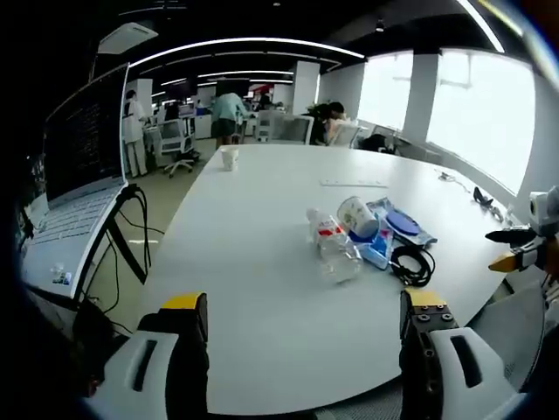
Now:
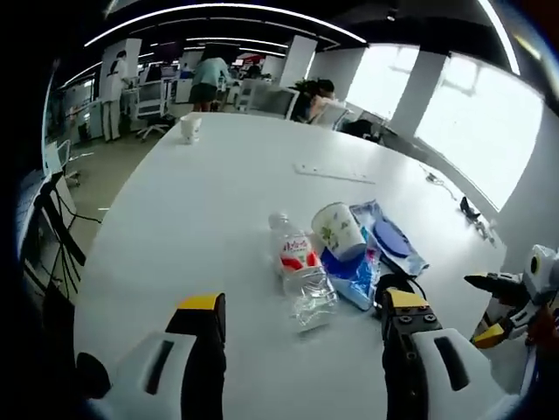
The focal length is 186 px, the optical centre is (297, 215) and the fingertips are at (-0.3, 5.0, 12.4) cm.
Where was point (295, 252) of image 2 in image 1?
[327, 226]
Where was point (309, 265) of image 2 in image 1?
[337, 233]
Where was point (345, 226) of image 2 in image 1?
[360, 210]
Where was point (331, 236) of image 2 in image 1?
[351, 219]
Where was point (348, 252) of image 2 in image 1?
[364, 228]
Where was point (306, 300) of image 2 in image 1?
[338, 262]
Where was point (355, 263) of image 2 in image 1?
[372, 237]
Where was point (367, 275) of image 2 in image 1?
[383, 246]
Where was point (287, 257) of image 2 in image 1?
[322, 229]
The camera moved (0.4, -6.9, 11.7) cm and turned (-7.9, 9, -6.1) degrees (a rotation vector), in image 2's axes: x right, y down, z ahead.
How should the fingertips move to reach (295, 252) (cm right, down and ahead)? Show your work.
Match in image 1: (327, 226)
Lens distortion: small
Corrected for the turn = (327, 226) rotated by (7.9, -9, 6.1) degrees = (298, 202)
Shift in y = 202 − 252 = -50 px
Pixels from centre = 202 − 215 = -13 px
Depth = (focal length × move down − pixels from centre × move ahead) / shift = (186 × (-6.9) − (-13) × 11.7) / (-50) = (-1283.4 − (-152.1)) / (-50) = -1131.3 / (-50) = 22.6 cm
Right of the camera = (x − centre x) × depth / focal length = (295 − 297) × 22.6 / 186 = -0.2 cm
Down from the camera = (y − centre y) × depth / focal length = (252 − 215) × 22.6 / 186 = 4.5 cm
Offset = (right, down, depth) − fingertips = (-0.2, 4.5, 22.6) − (-0.3, 5.0, 12.4) = (0.1, -0.5, 10.2) cm
Would the fingertips close on that exact spot? no
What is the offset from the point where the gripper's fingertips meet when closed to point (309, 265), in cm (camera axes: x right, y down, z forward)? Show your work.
Match in image 1: (337, 233)
Lens distortion: small
Corrected for the turn = (337, 233) rotated by (7.9, -9, 6.1) degrees = (306, 210)
Shift in y = 210 − 265 = -55 px
Pixels from centre = 210 − 215 = -5 px
Depth = (focal length × move down − pixels from centre × move ahead) / shift = (186 × (-6.9) − (-5) × 11.7) / (-55) = (-1283.4 − (-58.5)) / (-55) = -1224.9 / (-55) = 22.3 cm
Right of the camera = (x − centre x) × depth / focal length = (309 − 297) × 22.3 / 186 = 1.4 cm
Down from the camera = (y − centre y) × depth / focal length = (265 − 215) × 22.3 / 186 = 6.0 cm
Offset = (right, down, depth) − fingertips = (1.4, 6.0, 22.3) − (-0.3, 5.0, 12.4) = (1.7, 1.0, 9.9) cm
Would the fingertips close on that exact spot? no
